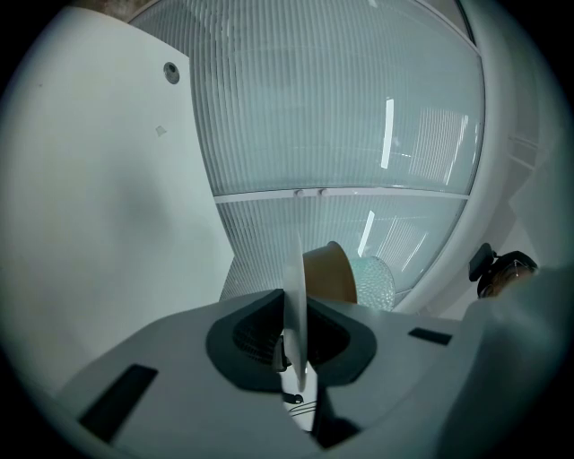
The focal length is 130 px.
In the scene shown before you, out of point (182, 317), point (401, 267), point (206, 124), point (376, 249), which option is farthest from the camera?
point (401, 267)

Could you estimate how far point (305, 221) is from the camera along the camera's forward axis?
63.2cm

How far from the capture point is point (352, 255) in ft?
2.528

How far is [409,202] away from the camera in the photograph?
1.915 ft

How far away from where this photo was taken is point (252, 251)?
0.720 meters

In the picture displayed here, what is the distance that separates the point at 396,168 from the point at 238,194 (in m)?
0.711

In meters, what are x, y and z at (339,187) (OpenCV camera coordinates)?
(0.213, -0.167, 0.529)

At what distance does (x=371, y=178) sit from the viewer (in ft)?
1.709

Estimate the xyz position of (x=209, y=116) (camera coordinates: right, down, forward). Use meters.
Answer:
(-0.287, -0.406, 0.369)

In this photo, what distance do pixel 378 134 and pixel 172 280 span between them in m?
0.815

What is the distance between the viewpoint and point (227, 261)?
21.82 inches

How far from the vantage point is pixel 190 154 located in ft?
1.049

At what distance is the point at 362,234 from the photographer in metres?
0.689

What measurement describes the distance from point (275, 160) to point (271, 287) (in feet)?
2.657

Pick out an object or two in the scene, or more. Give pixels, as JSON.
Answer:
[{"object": "textured glass bowl", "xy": [378, 285]}, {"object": "brown cup", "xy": [329, 274]}]

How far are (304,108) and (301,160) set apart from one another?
185 millimetres

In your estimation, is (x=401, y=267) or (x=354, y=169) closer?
(x=354, y=169)

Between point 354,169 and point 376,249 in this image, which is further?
point 376,249
